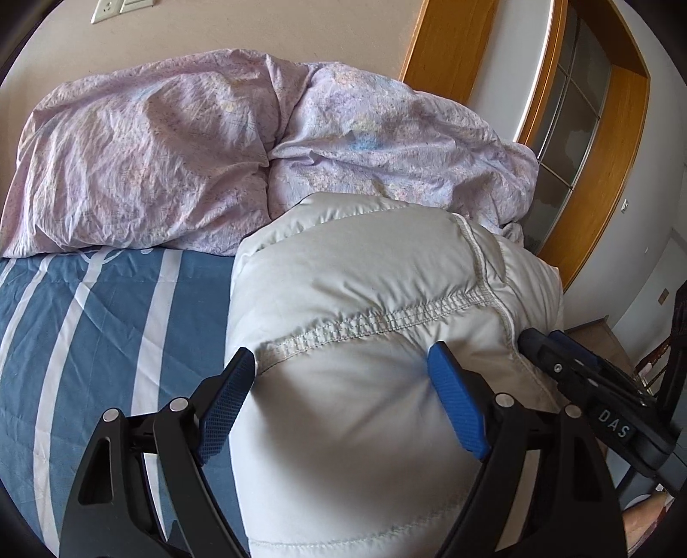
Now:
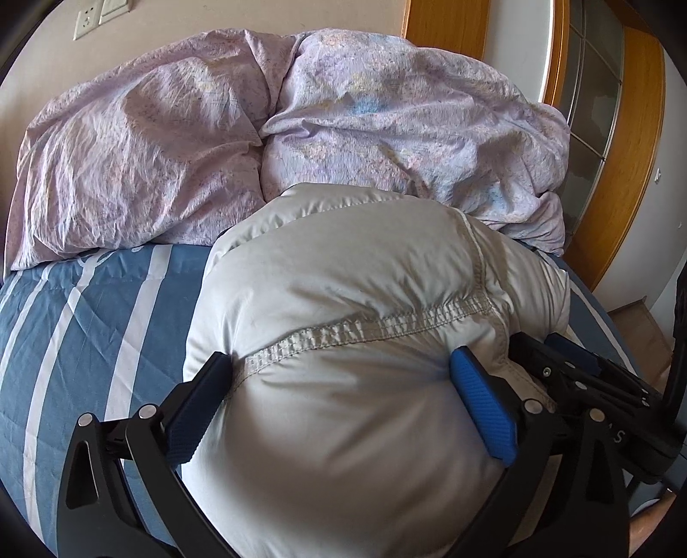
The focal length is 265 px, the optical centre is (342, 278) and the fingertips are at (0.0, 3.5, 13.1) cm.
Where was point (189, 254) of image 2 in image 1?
[199, 261]
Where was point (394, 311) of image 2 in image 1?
[402, 305]
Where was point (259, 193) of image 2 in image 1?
[267, 212]
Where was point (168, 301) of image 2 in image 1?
[183, 303]
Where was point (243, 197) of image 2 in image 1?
[254, 214]
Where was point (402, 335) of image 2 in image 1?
[410, 326]
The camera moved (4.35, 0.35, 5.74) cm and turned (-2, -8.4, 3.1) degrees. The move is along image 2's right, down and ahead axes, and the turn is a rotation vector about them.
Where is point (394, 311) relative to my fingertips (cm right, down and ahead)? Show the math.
Same point in image 1: (402, 305)
Lens distortion: small
With the camera's turn undone = (402, 305) rotated by (2, 8.4, -3.1) degrees = (446, 292)
Parallax in x = 446 - 394 = 52 px
Pixels from centre = 446 - 342 = 104 px
Depth = (focal length * move right - pixels from centre * move ahead) / parallax = (265 * 4.35 - 104 * 5.74) / 52 = (1152.75 - 596.96) / 52 = 555.79 / 52 = 10.7 cm
Right of the camera = (x - centre x) * depth / focal length = (394 - 342) * 10.7 / 265 = 2.1 cm
Down from the camera = (y - centre y) * depth / focal length = (311 - 278) * 10.7 / 265 = 1.3 cm
Offset = (right, down, depth) - fingertips = (2.1, 1.3, 10.7) - (0.0, 3.5, 13.1) = (2.1, -2.2, -2.4) cm
Between the fingers? no
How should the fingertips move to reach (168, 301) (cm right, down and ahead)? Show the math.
Same point in image 1: (183, 303)
Lens distortion: too large to triangulate
Depth by eye: about 23.7 cm
Right of the camera: about -18.5 cm
Down from the camera: about 2.4 cm
Offset = (right, down, depth) - fingertips = (-18.5, 2.4, 23.7) - (0.0, 3.5, 13.1) = (-18.5, -1.1, 10.6) cm
Between the fingers? no
